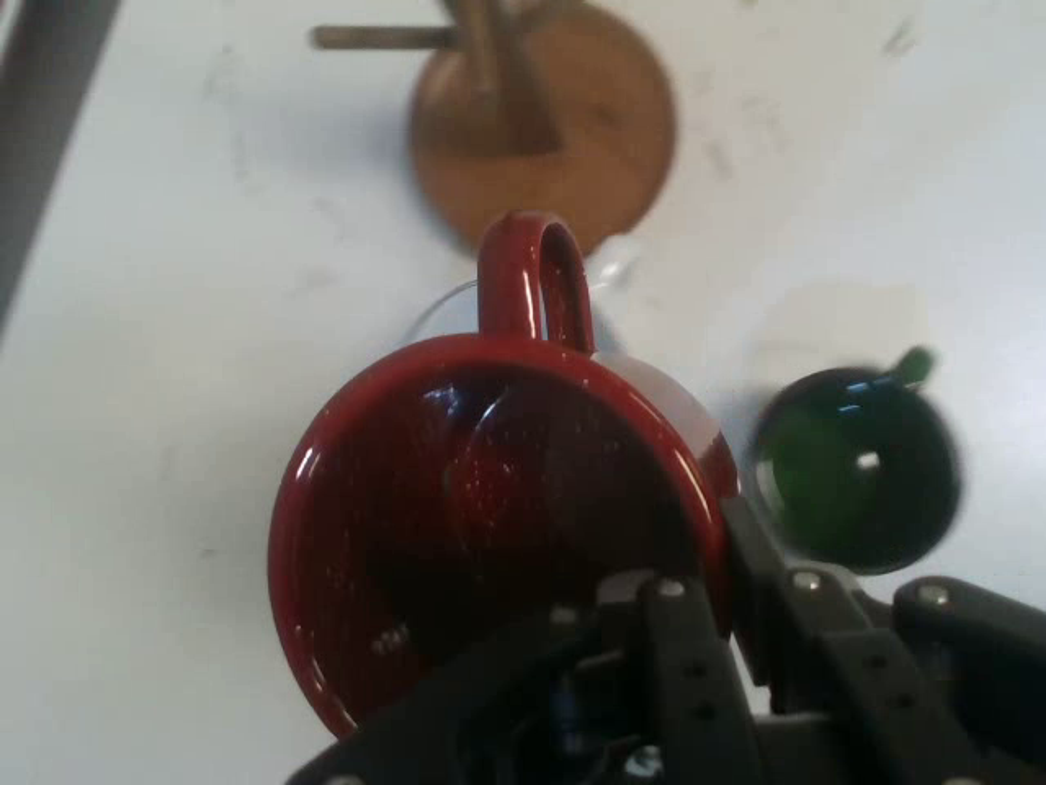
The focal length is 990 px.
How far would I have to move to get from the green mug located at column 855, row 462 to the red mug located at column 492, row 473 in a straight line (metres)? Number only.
0.301

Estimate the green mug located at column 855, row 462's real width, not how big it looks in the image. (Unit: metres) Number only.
0.092

